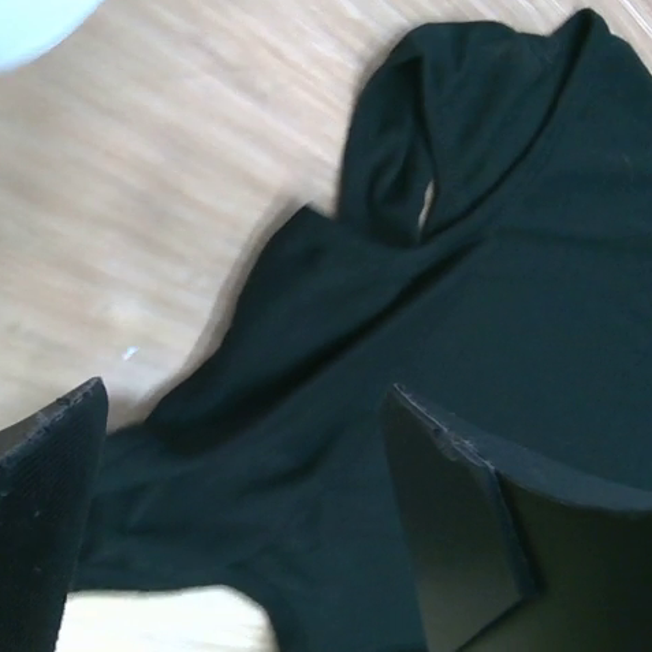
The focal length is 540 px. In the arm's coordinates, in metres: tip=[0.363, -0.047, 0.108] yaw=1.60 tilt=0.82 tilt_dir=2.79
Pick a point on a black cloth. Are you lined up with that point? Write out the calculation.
Black cloth: at (533, 309)
Spot straight below the gripper: (169, 343)
Gap right in the image ≈ 0.214 m
Gap up in the image ≈ 0.008 m
Image right, in the arm's axes = (cos(yaw), sin(yaw)) = (cos(1.60), sin(1.60)) = (-0.029, 1.000)
Image up, in the arm's axes = (-sin(yaw), cos(yaw)) = (-1.000, -0.029)
Move = gap right · image right + gap up · image up = 0.214 · (-0.029, 1.000) + 0.008 · (-1.000, -0.029) = (-0.014, 0.214) m
Goal = tip + move = (0.363, -0.047) + (-0.014, 0.214) = (0.349, 0.167) m
Length of the move = √((-0.014)² + 0.214²) = 0.214 m
Lined up (within 0.02 m)? 0.214 ≥ 0.02, so no
